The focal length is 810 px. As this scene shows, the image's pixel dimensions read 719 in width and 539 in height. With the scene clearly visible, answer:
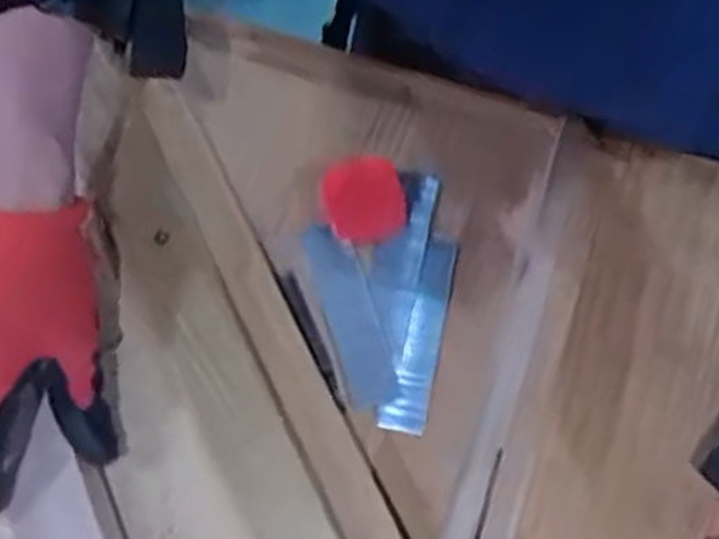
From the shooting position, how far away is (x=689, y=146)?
0.51m

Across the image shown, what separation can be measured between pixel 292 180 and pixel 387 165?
0.195 feet

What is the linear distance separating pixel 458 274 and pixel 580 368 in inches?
3.56

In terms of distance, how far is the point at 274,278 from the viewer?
1.563 ft

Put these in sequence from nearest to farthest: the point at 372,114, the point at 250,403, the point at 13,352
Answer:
the point at 13,352, the point at 250,403, the point at 372,114

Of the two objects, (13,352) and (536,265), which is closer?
(13,352)

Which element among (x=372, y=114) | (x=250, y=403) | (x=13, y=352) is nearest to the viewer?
(x=13, y=352)

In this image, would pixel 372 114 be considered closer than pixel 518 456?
No

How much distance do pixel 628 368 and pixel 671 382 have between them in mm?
25

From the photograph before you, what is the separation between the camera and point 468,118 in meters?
0.52

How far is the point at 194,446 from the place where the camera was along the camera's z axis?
1.441ft

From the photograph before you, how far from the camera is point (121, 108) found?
1.604 ft

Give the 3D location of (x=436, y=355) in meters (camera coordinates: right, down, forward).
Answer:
(0.045, 0.050, 0.471)

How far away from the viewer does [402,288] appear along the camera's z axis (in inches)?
19.12

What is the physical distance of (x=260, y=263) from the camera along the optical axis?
1.563 feet

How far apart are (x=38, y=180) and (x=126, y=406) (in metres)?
0.13

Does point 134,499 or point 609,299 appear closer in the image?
point 134,499

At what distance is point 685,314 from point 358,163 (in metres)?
0.22

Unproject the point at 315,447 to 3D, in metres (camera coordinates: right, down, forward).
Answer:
(-0.024, 0.097, 0.444)

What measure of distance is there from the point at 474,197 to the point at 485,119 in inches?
2.11

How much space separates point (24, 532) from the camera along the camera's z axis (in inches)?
16.72

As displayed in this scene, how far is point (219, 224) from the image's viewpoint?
0.48 m

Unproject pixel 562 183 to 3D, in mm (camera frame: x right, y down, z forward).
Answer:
(119, -51, 473)
